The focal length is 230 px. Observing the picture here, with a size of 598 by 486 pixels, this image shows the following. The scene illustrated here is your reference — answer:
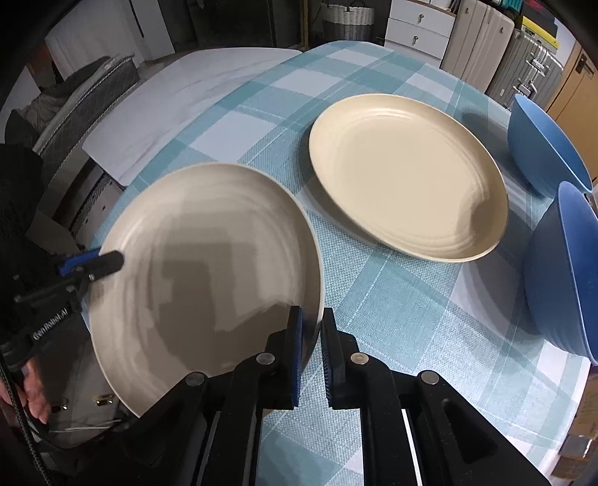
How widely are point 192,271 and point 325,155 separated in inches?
5.71

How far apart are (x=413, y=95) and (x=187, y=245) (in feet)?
1.153

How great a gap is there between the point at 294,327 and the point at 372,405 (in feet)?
0.173

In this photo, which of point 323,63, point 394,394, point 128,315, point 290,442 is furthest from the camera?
point 323,63

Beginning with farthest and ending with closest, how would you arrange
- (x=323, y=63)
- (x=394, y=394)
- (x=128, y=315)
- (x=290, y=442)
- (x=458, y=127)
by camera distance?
(x=323, y=63), (x=458, y=127), (x=128, y=315), (x=290, y=442), (x=394, y=394)

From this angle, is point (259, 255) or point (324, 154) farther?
point (324, 154)

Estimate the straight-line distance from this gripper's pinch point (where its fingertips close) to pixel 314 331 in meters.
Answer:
0.009

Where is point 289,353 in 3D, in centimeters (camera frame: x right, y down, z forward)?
(-0.8, 3.6, 8.3)

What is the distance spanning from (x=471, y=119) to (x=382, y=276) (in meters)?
0.312

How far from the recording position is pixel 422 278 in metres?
0.165

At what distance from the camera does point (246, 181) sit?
162mm

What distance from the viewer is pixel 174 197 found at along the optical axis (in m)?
0.169

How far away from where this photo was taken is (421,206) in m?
0.182

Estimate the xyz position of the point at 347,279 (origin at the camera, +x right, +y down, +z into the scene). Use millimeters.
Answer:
(28, 15, 165)

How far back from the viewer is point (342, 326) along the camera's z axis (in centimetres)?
15.4

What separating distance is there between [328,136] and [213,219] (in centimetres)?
12.6

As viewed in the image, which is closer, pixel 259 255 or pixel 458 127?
pixel 259 255

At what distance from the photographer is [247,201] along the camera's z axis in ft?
0.547

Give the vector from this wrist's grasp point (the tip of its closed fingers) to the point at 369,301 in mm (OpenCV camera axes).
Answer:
(42, -6, 31)

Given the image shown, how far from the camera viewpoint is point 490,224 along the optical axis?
0.156 m

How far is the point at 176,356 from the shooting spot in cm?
14.1

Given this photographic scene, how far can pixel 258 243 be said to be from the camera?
0.160 metres

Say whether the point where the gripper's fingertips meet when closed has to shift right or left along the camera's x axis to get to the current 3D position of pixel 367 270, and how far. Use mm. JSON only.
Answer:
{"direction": "right", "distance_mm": 42}

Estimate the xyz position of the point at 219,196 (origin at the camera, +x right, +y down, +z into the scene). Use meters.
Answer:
(-0.072, -0.050, 0.170)

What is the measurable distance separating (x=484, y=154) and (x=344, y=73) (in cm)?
24.1

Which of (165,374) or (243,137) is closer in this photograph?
(165,374)

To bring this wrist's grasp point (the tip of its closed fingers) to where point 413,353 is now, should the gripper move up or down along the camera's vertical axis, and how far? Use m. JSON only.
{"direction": "down", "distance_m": 0.033}
